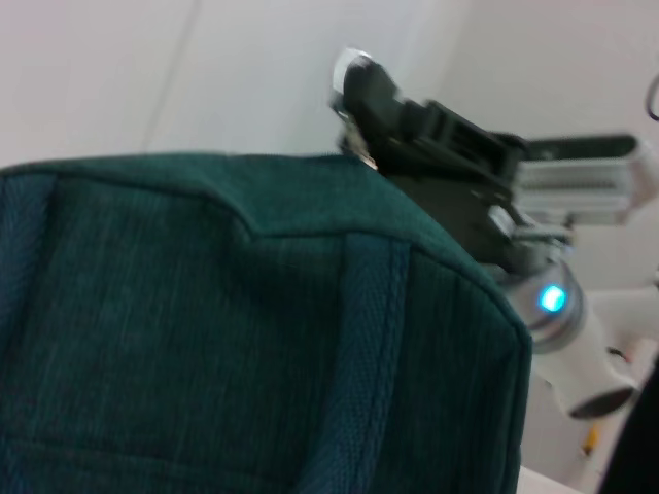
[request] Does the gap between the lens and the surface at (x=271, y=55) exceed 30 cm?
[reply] yep
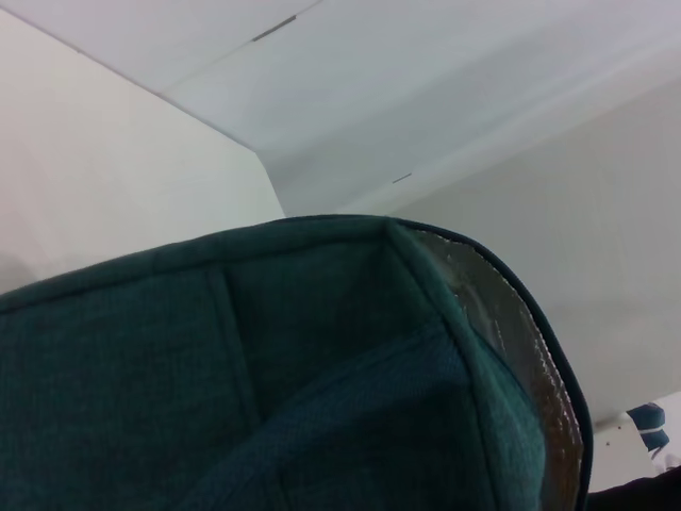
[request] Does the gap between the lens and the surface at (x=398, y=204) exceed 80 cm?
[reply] yep
